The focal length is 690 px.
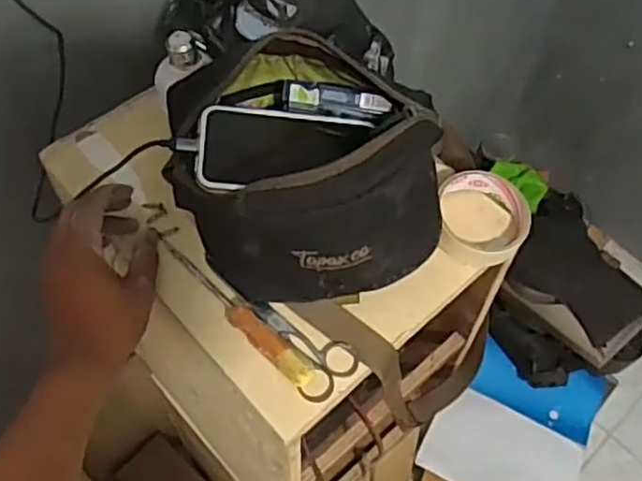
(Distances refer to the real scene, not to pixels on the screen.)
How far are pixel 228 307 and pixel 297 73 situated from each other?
202 millimetres

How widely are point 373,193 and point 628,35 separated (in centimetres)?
112.7

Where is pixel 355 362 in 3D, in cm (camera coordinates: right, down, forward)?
(2.7, 9.5, 53.9)

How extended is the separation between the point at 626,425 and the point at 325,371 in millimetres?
1238

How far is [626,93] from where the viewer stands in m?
1.47

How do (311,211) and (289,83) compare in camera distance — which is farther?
(289,83)

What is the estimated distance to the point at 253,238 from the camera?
50.9cm

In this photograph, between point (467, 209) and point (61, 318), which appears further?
point (467, 209)

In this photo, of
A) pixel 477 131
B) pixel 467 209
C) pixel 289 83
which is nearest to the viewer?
pixel 289 83

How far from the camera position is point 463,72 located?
1394mm

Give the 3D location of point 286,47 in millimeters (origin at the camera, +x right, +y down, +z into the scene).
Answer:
(-27, -154, 543)

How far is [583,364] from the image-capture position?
1442 millimetres

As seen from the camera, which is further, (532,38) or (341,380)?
(532,38)

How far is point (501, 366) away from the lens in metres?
1.45

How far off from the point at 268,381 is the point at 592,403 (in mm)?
1095

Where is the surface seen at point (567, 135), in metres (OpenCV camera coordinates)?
(0.589, -0.252, 1.638)

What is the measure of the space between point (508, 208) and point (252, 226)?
24.2cm

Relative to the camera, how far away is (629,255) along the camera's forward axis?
1.71 meters

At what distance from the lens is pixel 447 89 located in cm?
134.8

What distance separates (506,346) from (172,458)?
716 mm

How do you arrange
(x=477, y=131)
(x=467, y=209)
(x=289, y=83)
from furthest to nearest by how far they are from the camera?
(x=477, y=131) → (x=467, y=209) → (x=289, y=83)

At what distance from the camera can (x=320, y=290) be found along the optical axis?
1.748ft

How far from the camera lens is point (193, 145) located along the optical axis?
530 mm
